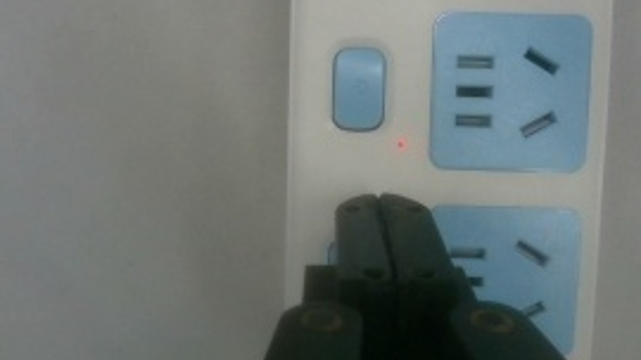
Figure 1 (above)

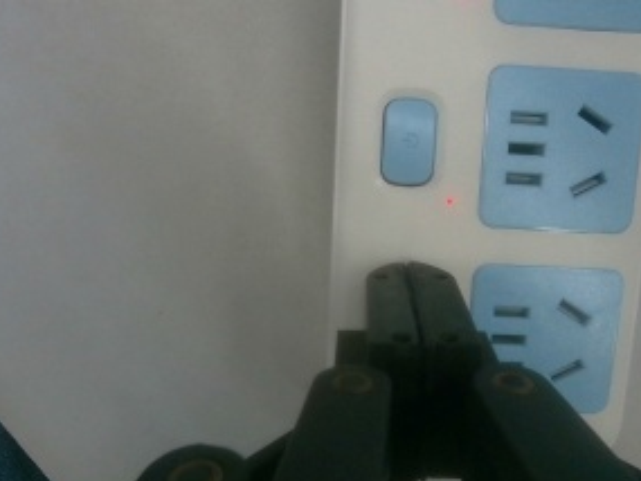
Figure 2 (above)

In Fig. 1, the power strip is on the right.
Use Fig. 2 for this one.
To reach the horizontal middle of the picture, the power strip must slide left.
